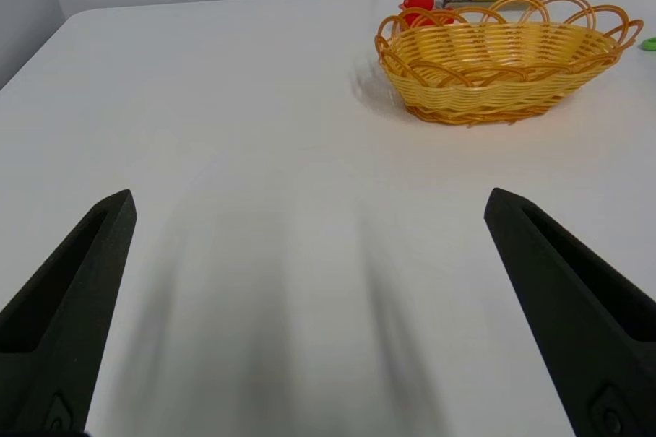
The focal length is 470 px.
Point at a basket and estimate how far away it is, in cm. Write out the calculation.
Location: (494, 82)
Opposite edges: (386, 74), (630, 45)
Size in the image = √((630 - 386)² + (74 - 45)²) = 246 px
Physical size ≈ 17.1 cm
Depth = focal length × physical size / size in the image = 470 × 17.1 / 246 = 32.7 cm
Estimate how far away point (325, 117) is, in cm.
34.9
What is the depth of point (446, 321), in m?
0.209
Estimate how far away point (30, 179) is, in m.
0.312
